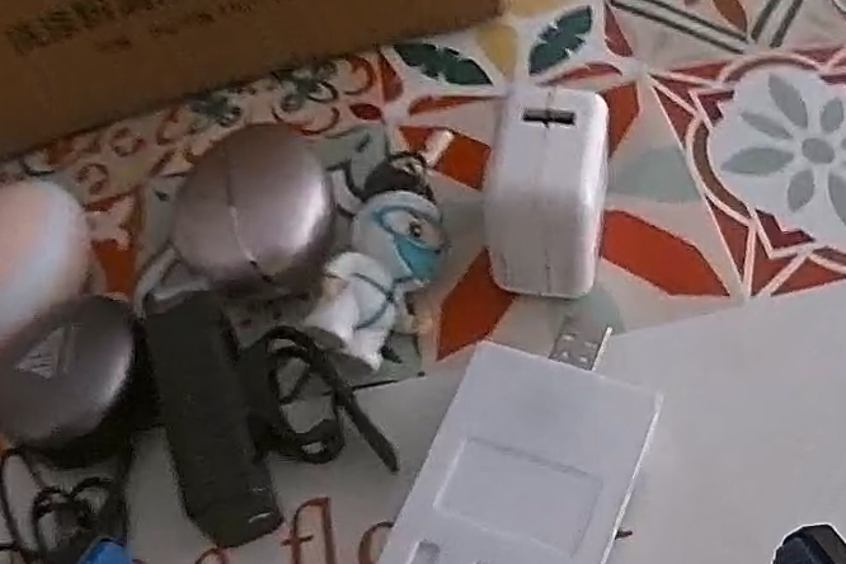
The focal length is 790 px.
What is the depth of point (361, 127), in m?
0.268
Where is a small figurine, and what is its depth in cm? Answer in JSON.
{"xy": [389, 264], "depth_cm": 20.9}
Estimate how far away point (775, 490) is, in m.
0.182
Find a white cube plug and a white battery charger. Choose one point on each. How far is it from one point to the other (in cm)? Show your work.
White cube plug: at (548, 194), depth ≈ 18.5 cm
White battery charger: at (516, 518), depth ≈ 17.4 cm
Offset in the image plane ≈ 7.5 cm
Depth offset = 18.5 - 17.4 = 1.1 cm
Distance = √(offset in the image plane² + depth offset²) = √(7.5² + 1.1²) = 7.6 cm
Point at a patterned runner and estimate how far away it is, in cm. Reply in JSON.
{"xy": [821, 150], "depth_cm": 23.4}
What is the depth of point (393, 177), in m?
0.246
